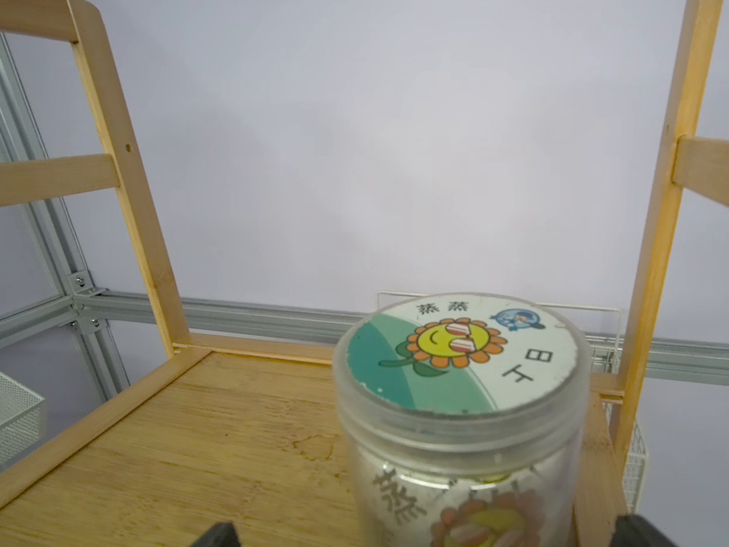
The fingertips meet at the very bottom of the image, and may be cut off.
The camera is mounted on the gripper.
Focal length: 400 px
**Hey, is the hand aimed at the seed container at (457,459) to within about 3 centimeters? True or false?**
True

